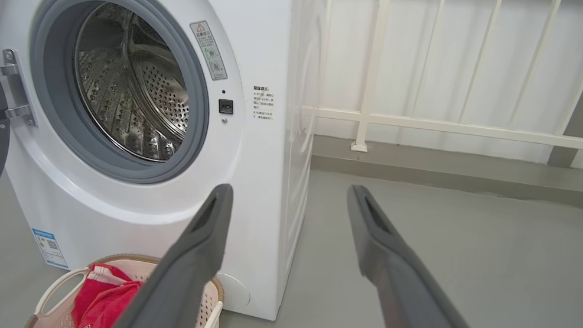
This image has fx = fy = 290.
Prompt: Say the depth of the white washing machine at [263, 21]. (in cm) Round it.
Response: 35 centimetres

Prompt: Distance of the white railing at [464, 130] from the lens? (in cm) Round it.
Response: 118 centimetres

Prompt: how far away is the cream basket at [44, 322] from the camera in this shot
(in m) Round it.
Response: 0.46 metres

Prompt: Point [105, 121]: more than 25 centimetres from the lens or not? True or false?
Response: true

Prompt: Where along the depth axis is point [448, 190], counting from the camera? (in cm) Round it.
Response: 119 centimetres

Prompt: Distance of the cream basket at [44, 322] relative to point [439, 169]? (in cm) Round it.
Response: 128 centimetres

